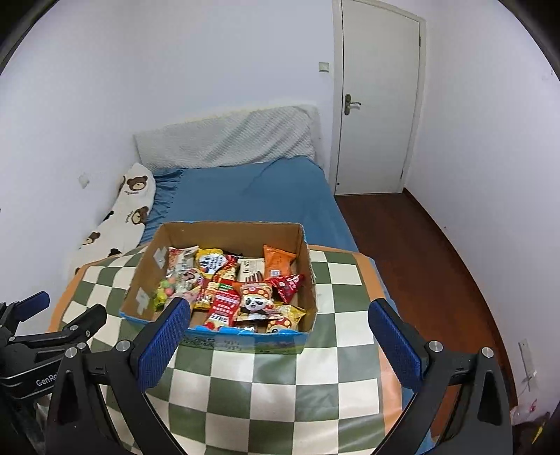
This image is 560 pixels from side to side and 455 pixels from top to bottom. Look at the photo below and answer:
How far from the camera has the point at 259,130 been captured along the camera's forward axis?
1.530 meters

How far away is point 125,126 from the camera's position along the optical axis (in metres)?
1.273

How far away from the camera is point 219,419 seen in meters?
0.279

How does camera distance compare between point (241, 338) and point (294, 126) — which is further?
point (294, 126)

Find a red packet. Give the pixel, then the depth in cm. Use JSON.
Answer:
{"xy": [224, 304], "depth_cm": 40.5}

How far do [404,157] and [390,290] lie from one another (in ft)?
4.533

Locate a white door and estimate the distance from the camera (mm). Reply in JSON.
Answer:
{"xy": [377, 105], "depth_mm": 1469}

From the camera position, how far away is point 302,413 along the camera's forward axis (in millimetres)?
292

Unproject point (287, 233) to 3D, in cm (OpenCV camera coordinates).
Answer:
(2.3, -0.5, 49.8)

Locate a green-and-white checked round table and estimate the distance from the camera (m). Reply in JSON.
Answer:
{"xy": [280, 384], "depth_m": 0.332}

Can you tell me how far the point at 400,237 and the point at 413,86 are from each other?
139.4cm

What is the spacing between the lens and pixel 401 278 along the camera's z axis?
1369 mm

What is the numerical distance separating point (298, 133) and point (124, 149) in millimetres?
1417

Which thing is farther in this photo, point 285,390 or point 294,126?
point 294,126

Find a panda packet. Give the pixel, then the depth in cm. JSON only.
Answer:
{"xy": [253, 302], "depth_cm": 37.0}

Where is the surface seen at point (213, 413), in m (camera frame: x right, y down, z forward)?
(-0.117, 0.323, 0.284)

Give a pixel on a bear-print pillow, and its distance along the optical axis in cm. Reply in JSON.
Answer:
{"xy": [122, 210], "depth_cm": 115.4}

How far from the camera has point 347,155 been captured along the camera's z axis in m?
1.821

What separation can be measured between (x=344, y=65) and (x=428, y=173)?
1.227m

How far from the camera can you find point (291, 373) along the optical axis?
1.143ft

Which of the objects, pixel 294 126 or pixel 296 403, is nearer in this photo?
pixel 296 403

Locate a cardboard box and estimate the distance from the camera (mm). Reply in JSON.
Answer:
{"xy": [139, 280], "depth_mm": 360}

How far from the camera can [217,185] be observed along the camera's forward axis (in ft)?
4.733
